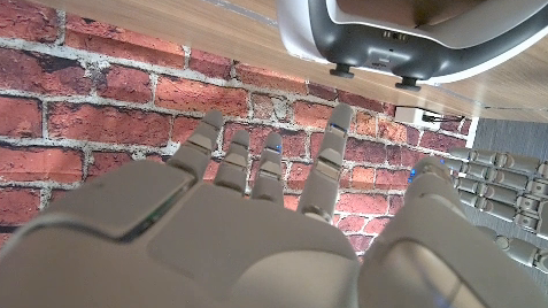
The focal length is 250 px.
Give the depth of the surface at (199, 87) relative to the camera. Report lengths in centimeters. Tell me briefly.
The distance between the lens and the surface at (199, 87) is 51.7 cm.
Give the depth of the surface at (532, 207) relative to the camera. Report lengths in centimeters. Tell me briefly.
The distance between the lens and the surface at (532, 207) is 29.4 cm.
Give the depth of the surface at (373, 193) relative to the camera. Report lengths in centimeters. Tell me briefly.
The distance between the lens and the surface at (373, 193) is 71.7 cm.
Give the depth of the surface at (287, 143) relative to the camera. Report lengths in centimeters. Tell me briefly.
The distance between the lens and the surface at (287, 143) is 58.1 cm.
Give the depth of the surface at (102, 75) relative to the camera. Report lengths in centimeters. Tell me briefly.
The distance between the lens and the surface at (102, 75) is 46.2 cm.
Give the depth of the surface at (290, 94) relative to the camera. Report lengths in centimeters. Tell me briefly.
The distance between the lens and the surface at (290, 94) is 58.8 cm.
i need the depth for the surface at (75, 117)
Report lengths in centimeters. Tell me briefly.
The surface at (75, 117) appears at a camera distance of 46.4 cm.
Tell me the distance between the surface at (290, 94) and the surface at (373, 193). Report lengths in centimeters. Tell me briefly.
The estimated distance from the surface at (373, 193) to the surface at (290, 94) is 36.4 cm.
